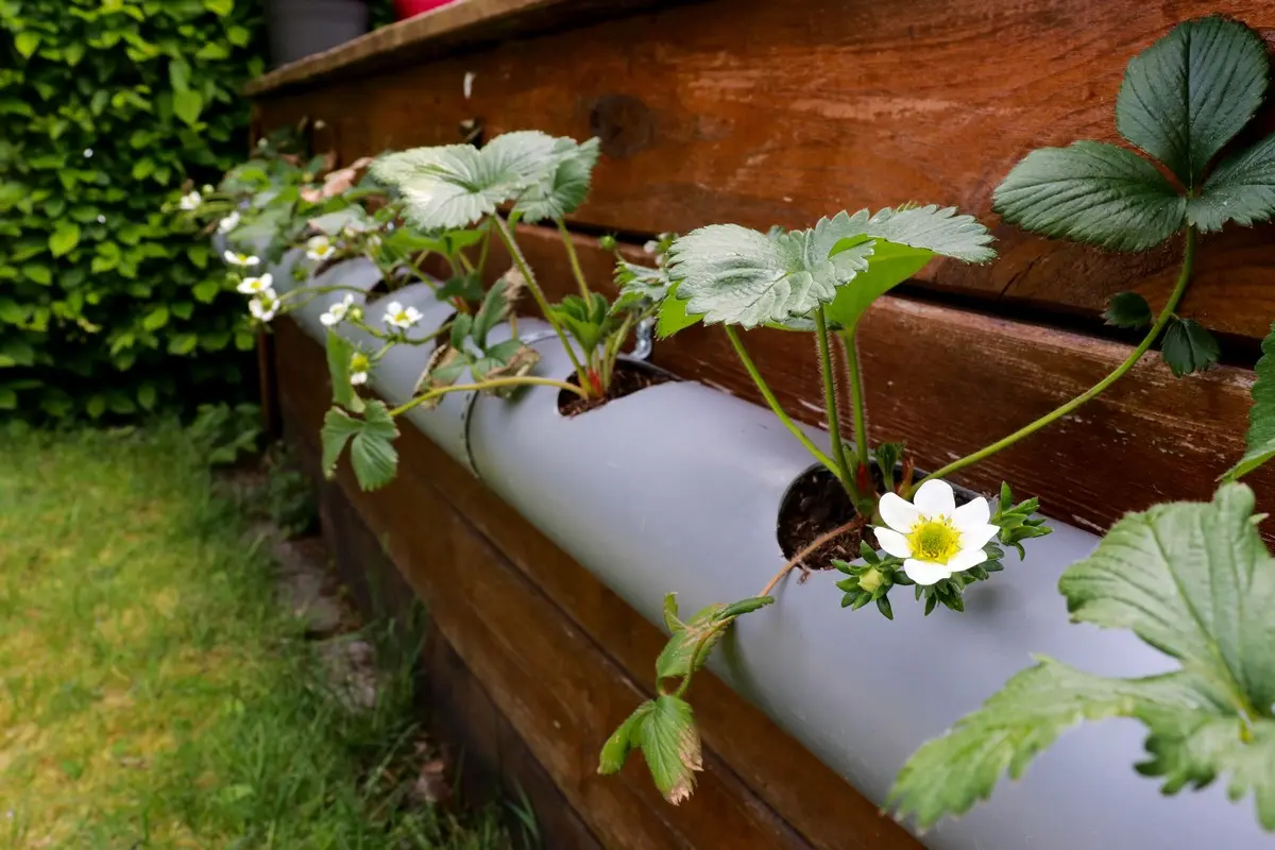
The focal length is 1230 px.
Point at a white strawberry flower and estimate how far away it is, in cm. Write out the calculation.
Location: (935, 531)
Edges: (876, 526), (993, 537)
Size in pixels = √((993 - 876)² + (537 - 526)²) = 118 px
Actual size ≈ 2.7 cm
Distance from the camera = focal length · actual size / size in pixels = 1230 · 2.7 / 118 = 28.1 cm
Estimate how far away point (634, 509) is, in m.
0.374
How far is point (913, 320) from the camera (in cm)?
38.5
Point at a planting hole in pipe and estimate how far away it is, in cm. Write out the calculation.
Location: (829, 513)
Edges: (776, 531), (974, 493)
Size in pixels = √((974 - 776)² + (531 - 493)²) = 202 px
Actual size ≈ 5.7 cm
Distance from the camera = focal length · actual size / size in pixels = 1230 · 5.7 / 202 = 34.7 cm
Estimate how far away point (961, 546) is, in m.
0.277
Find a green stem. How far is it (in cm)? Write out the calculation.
Location: (1095, 388)
Edges: (912, 490), (1194, 248)
Size in pixels = √((1194 - 912)² + (490 - 248)²) = 372 px
Actual size ≈ 8.8 cm
Distance from the camera = focal length · actual size / size in pixels = 1230 · 8.8 / 372 = 29.1 cm
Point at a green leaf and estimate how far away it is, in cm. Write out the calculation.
Location: (1014, 734)
Edges: (886, 803), (1177, 676)
Size in pixels = √((1177 - 886)² + (803 - 676)²) = 318 px
Actual size ≈ 5.1 cm
Distance from the camera = focal length · actual size / size in pixels = 1230 · 5.1 / 318 = 19.7 cm
